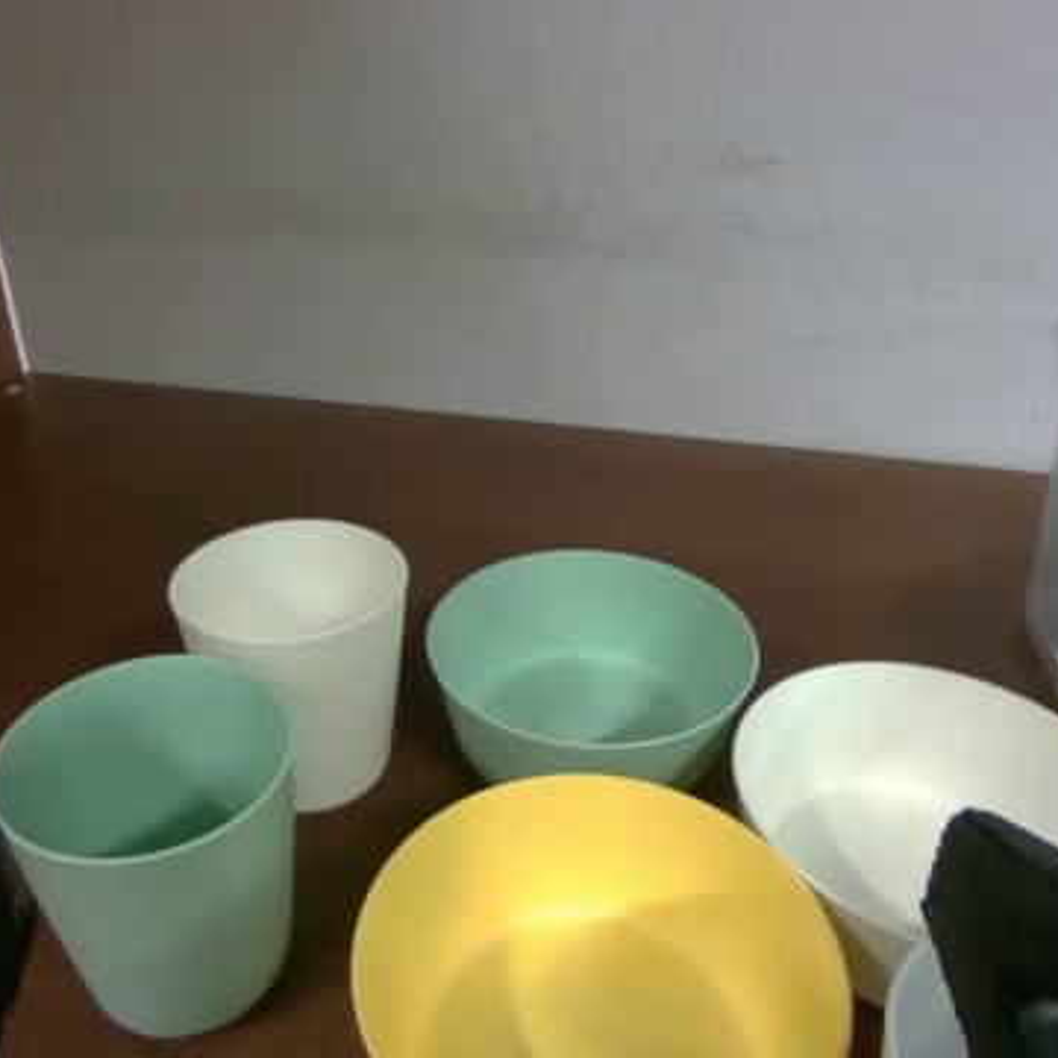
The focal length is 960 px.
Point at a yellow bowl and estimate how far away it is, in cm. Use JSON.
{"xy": [586, 927], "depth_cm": 28.7}
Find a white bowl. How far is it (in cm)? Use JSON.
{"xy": [880, 745], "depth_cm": 34.1}
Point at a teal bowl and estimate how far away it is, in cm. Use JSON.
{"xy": [592, 648], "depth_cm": 41.0}
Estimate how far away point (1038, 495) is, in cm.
55.2
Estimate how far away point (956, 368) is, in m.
0.561
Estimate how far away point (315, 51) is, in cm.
57.6
